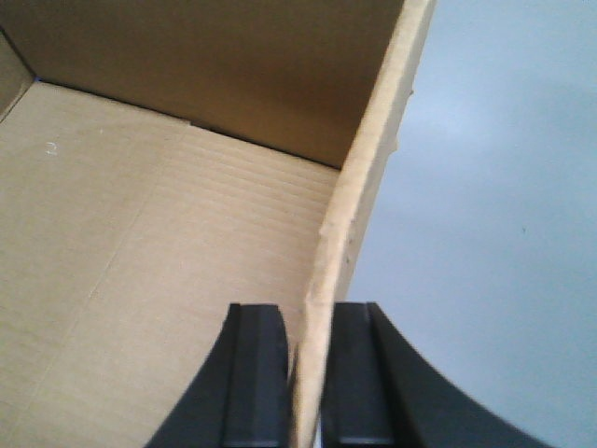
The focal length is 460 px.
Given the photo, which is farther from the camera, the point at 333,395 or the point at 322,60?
the point at 322,60

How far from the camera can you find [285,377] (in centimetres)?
8.5

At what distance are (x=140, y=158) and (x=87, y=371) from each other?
0.497ft

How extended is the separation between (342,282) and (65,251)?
0.853ft

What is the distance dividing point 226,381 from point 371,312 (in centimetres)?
3.6

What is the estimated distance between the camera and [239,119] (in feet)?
1.087

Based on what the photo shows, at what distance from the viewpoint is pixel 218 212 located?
32.3cm

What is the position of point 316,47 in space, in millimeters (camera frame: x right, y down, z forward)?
(10, -85, 244)

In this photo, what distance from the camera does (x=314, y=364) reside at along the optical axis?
8.7cm

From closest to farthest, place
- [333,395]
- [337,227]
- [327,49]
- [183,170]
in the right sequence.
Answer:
[333,395]
[337,227]
[327,49]
[183,170]

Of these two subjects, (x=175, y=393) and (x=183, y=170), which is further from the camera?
(x=183, y=170)

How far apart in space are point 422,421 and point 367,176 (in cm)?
5.8

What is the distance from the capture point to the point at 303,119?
0.303 metres

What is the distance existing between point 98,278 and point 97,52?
0.152 metres

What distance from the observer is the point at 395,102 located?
0.122 metres

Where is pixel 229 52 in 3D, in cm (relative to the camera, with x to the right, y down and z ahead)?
(-4.0, -9.2, 27.2)

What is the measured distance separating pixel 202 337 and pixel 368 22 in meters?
0.200

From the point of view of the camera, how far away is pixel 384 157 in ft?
0.433

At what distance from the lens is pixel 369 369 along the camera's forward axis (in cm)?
8.4

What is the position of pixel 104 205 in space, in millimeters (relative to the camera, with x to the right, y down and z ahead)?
(-136, -2, 328)

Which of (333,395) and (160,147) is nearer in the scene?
(333,395)

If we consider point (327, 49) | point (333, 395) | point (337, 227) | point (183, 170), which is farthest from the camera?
point (183, 170)

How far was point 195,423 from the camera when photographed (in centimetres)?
6.8
